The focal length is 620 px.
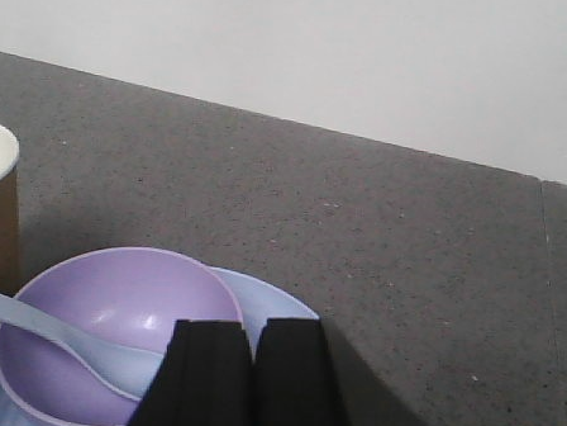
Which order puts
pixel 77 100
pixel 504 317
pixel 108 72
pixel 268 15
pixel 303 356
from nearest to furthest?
pixel 303 356
pixel 504 317
pixel 268 15
pixel 77 100
pixel 108 72

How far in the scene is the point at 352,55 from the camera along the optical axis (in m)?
0.631

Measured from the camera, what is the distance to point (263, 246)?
1.655ft

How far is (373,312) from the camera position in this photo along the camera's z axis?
0.459 m

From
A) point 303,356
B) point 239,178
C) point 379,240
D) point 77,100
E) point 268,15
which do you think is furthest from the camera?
point 77,100

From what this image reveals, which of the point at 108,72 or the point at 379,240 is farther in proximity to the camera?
the point at 108,72

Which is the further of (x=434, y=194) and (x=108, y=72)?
(x=108, y=72)

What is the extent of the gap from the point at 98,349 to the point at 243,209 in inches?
8.34

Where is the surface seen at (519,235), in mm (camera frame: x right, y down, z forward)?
(204, 19, 559)

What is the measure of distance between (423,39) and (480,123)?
10.2 centimetres

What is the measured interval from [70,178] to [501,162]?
1.385 feet

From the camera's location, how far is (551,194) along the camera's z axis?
62.2 cm

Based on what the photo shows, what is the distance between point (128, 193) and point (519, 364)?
335mm

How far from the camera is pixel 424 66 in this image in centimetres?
61.7

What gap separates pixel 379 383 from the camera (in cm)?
9.9

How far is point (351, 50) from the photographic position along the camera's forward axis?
629 mm

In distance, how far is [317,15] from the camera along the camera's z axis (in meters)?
0.620

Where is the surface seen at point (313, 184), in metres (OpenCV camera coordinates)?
(0.028, -0.027, 0.589)

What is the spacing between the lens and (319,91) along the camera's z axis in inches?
26.10

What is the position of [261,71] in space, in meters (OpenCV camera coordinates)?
(-0.024, -0.152, 0.669)

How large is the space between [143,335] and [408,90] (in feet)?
1.238

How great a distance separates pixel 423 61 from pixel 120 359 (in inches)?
16.10
